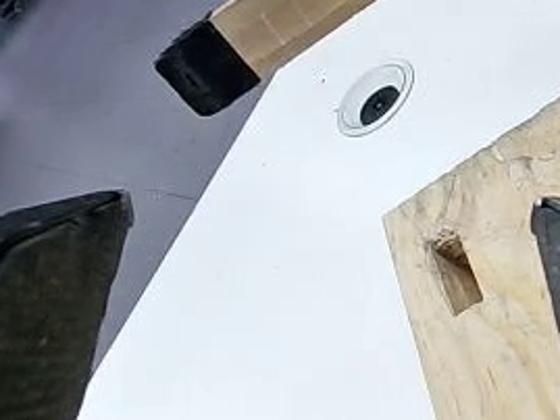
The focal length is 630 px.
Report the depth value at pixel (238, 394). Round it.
approx. 33cm
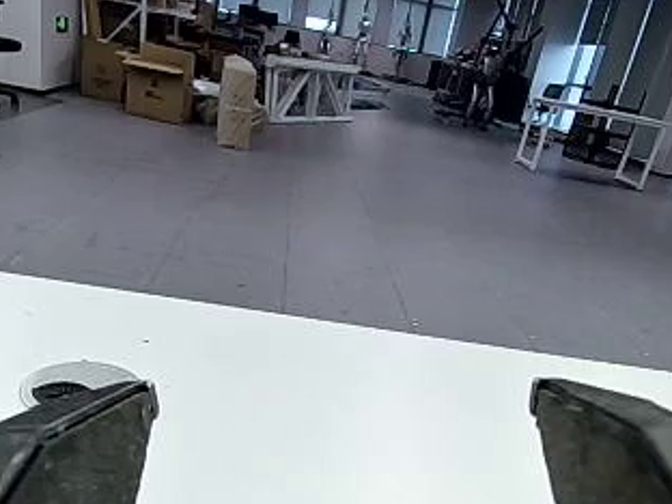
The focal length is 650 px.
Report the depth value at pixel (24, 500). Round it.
approx. 6cm
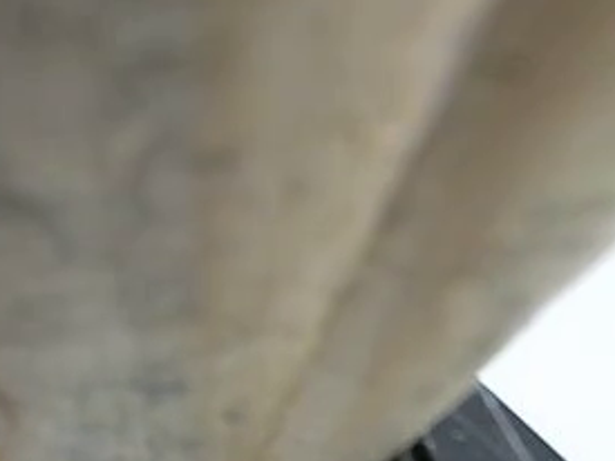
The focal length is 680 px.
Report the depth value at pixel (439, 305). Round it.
approx. 5cm
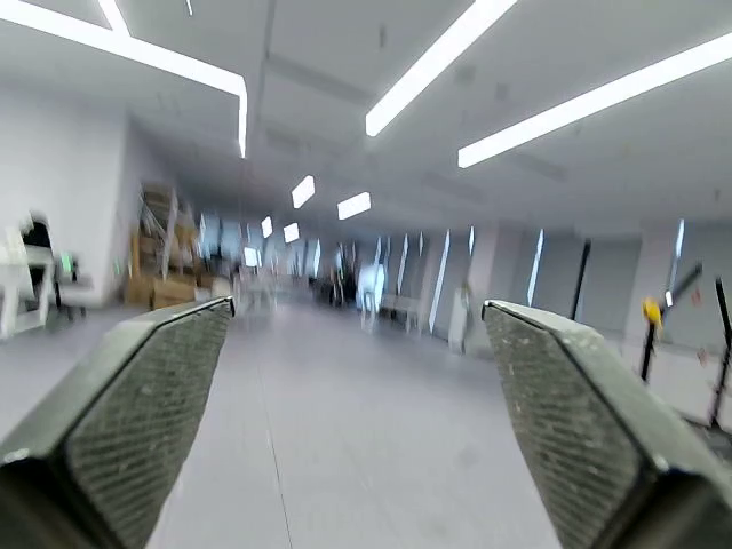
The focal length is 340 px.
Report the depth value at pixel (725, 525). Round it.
approx. 4cm
